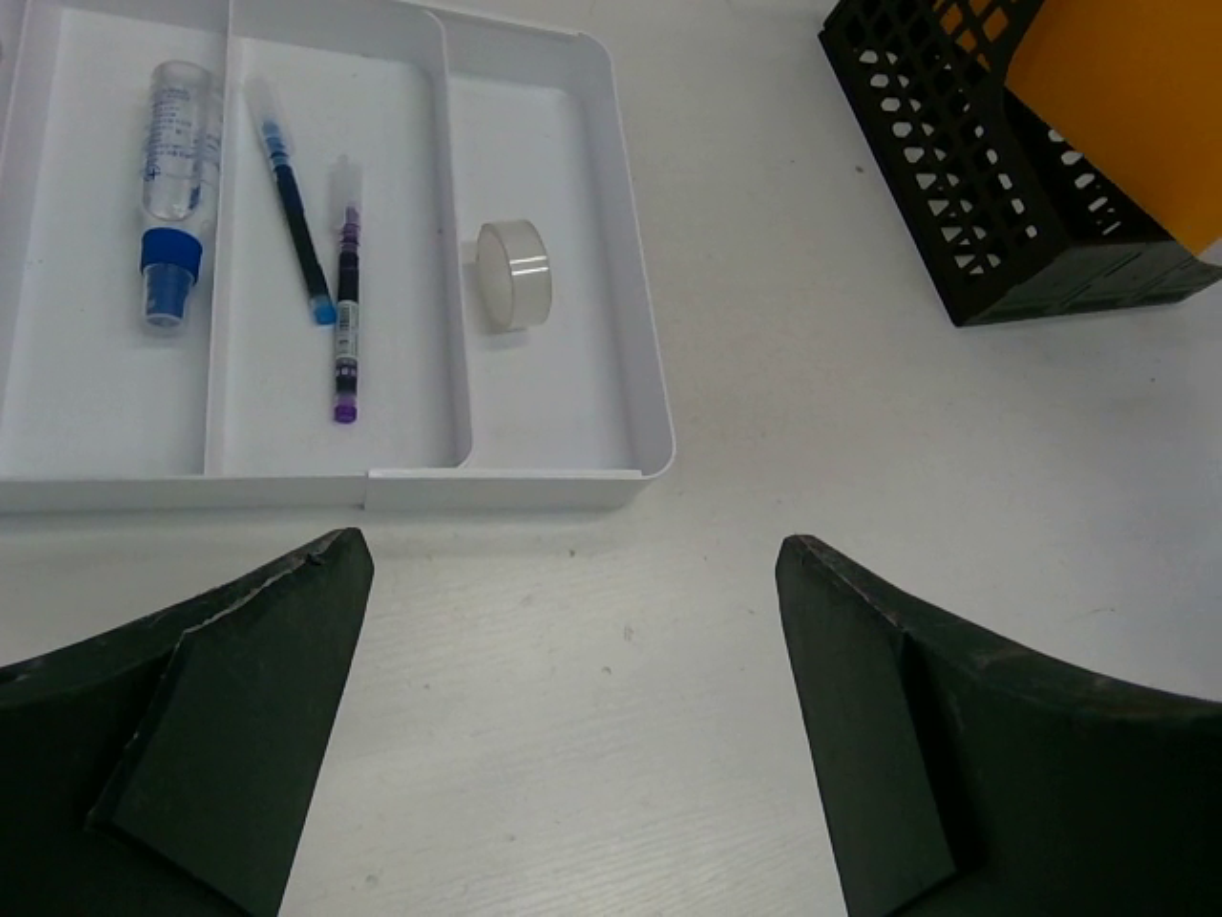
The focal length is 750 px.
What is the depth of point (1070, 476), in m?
0.478
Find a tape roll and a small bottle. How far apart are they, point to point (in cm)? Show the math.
Tape roll: pixel (514, 272), depth ~ 34.4 cm
Small bottle: pixel (172, 172), depth ~ 32.1 cm
Gap across the image ~ 15.1 cm
Depth gap = 34.4 - 32.1 = 2.3 cm
Total distance = sqrt(gap across the image**2 + depth gap**2) = sqrt(15.1**2 + 2.3**2) = 15.3 cm
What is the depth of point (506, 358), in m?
0.376
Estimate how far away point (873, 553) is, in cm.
40.7
